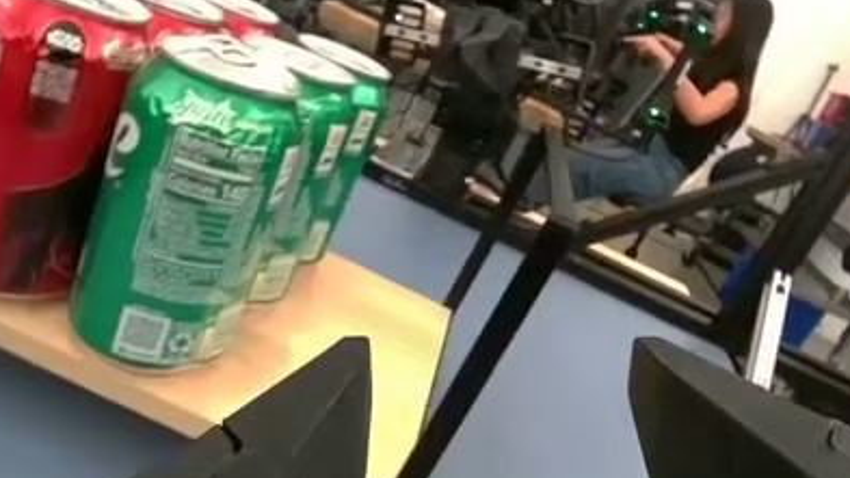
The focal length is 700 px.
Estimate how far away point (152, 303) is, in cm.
26.9
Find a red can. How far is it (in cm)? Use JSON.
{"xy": [52, 27], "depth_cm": 24.2}
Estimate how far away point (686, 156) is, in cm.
243.0
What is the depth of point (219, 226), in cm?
26.0
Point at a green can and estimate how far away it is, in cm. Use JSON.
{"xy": [202, 154], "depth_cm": 24.4}
